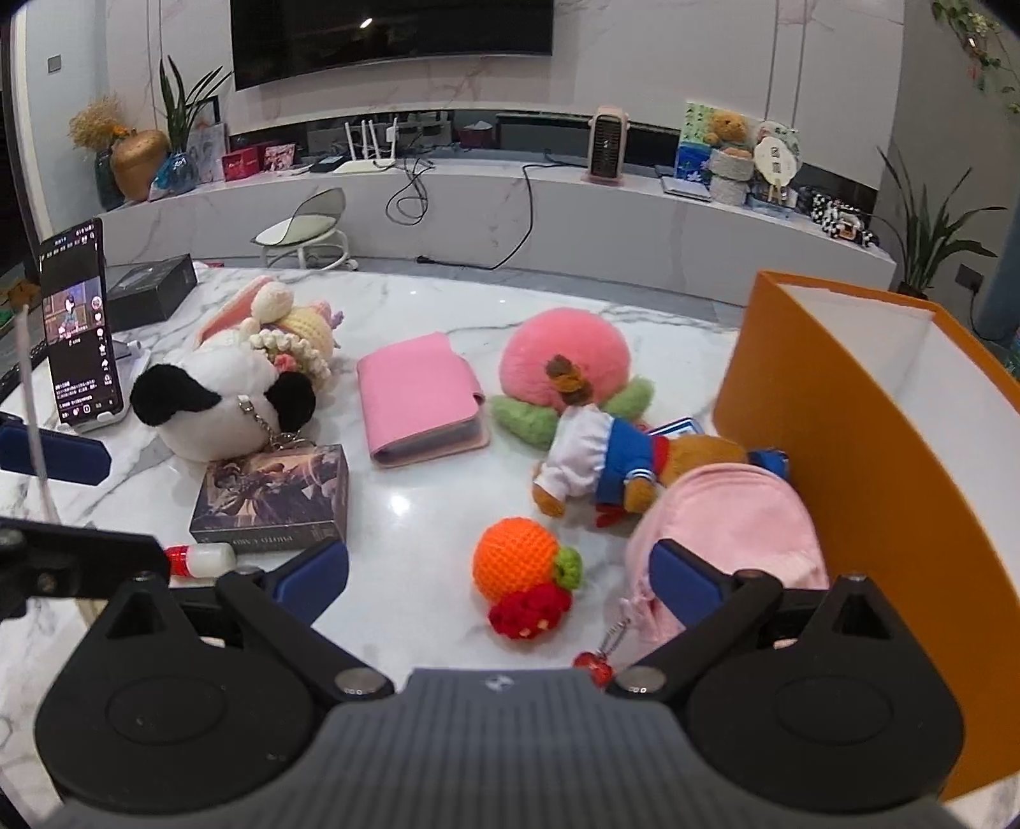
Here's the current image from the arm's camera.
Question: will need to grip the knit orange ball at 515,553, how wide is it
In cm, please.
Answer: 3.9 centimetres

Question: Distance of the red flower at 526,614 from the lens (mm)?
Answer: 190 millimetres

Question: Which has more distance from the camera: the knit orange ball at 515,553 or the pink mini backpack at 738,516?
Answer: the knit orange ball

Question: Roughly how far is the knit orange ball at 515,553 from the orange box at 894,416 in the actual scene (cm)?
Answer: 17.7 centimetres

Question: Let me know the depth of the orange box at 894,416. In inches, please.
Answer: 6.0 inches

